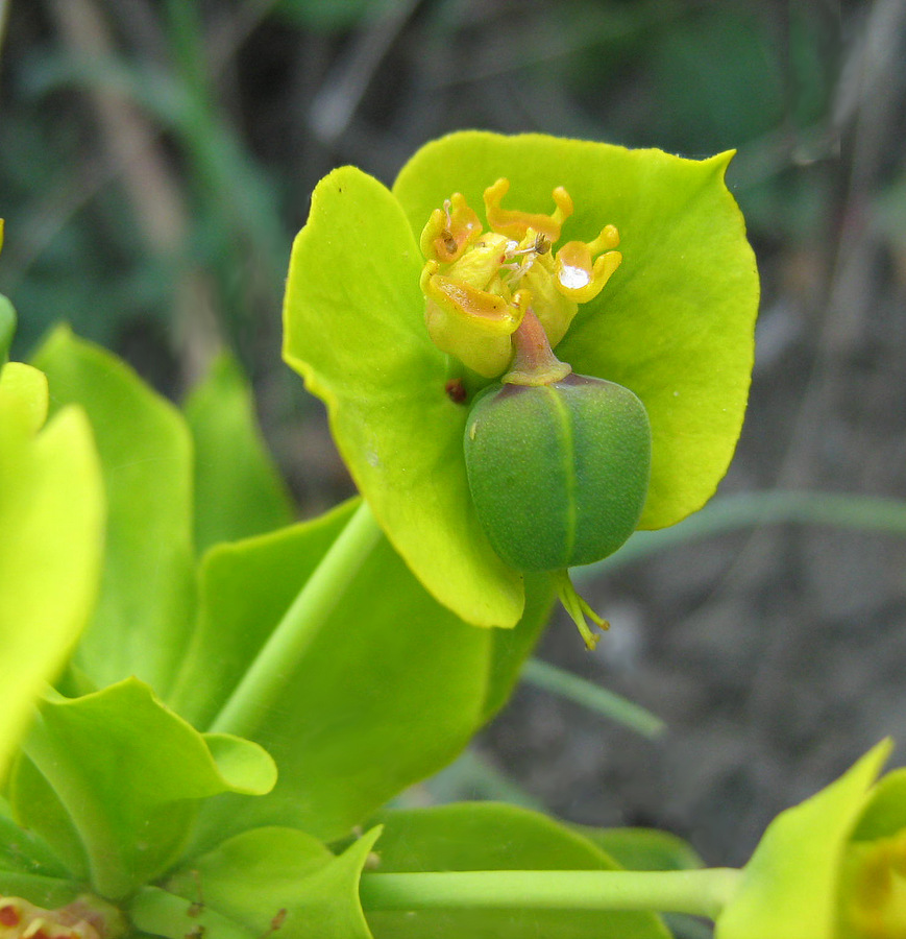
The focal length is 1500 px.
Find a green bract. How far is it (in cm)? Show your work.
Location: (609, 336)
Opposite edges: (325, 399), (751, 257)
Apparent span = sqrt((751 - 325)**2 + (399 - 257)**2) = 449 px
Physical span ~ 1.4 cm
Distance = focal length * physical span / apparent span = 1500 * 1.4 / 449 = 4.7 cm
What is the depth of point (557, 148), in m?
0.049
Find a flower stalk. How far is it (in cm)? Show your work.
Location: (554, 890)
Opposite edges: (360, 890), (735, 890)
Apparent span = 735 - 360 = 375 px
Physical span ~ 1.1 cm
Distance = focal length * physical span / apparent span = 1500 * 1.1 / 375 = 4.4 cm
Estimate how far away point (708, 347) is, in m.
0.048
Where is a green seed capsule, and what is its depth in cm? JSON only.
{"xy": [557, 468], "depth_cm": 4.4}
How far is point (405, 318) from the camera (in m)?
0.047
